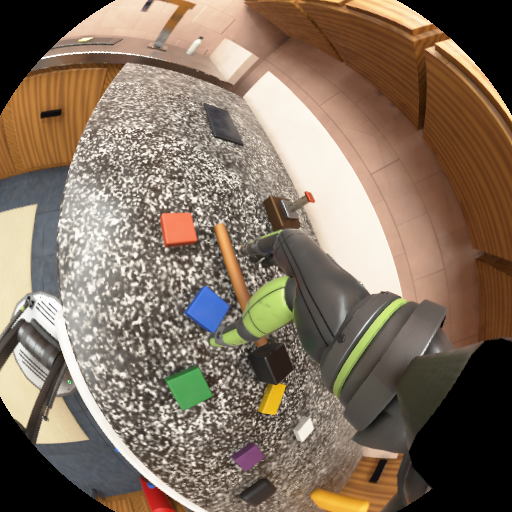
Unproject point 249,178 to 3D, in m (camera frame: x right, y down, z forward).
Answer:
(-0.017, -0.208, 0.442)

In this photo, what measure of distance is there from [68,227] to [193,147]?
31.9 cm

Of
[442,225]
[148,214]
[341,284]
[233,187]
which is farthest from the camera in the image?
[442,225]

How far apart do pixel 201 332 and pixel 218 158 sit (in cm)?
39.0

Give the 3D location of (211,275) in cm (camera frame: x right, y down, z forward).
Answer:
(-7.3, 3.2, 28.1)

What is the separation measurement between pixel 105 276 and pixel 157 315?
9.0 cm

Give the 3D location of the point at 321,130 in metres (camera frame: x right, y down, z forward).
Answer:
(0.232, -0.444, 0.483)

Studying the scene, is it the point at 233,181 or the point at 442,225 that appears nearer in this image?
the point at 233,181

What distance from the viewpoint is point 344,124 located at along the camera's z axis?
0.750 metres

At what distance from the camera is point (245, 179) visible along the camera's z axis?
429 millimetres

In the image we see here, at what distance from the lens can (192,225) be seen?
26.7 centimetres

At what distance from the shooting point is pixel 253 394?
24.5 cm

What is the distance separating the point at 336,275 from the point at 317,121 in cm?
66.5

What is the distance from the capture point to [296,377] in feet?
1.046

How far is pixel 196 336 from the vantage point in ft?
0.751

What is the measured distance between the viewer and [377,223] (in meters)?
0.424

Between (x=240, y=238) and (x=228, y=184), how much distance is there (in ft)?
0.451

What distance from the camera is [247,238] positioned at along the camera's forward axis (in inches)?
14.27

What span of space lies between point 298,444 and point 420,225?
99.5 centimetres

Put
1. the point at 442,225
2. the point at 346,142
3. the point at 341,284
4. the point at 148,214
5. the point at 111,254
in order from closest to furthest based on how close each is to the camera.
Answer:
the point at 341,284
the point at 111,254
the point at 148,214
the point at 442,225
the point at 346,142

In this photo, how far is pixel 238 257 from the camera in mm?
331

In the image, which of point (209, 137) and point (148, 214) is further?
point (209, 137)

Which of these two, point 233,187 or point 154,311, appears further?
point 233,187
